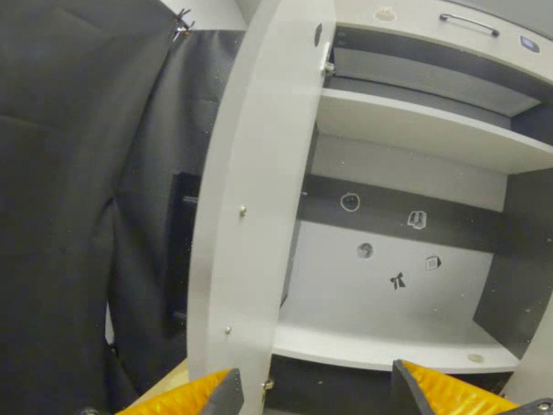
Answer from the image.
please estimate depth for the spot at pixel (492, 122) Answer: Maybe 56.4 cm.
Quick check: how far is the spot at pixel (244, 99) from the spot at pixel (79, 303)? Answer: It comes to 92.2 cm.
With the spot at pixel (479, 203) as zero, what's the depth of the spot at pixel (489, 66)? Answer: -21.3 cm, approximately.
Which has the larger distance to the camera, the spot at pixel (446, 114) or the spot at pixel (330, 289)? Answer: That would be the spot at pixel (330, 289).
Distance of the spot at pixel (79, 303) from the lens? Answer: Its depth is about 72.4 cm.
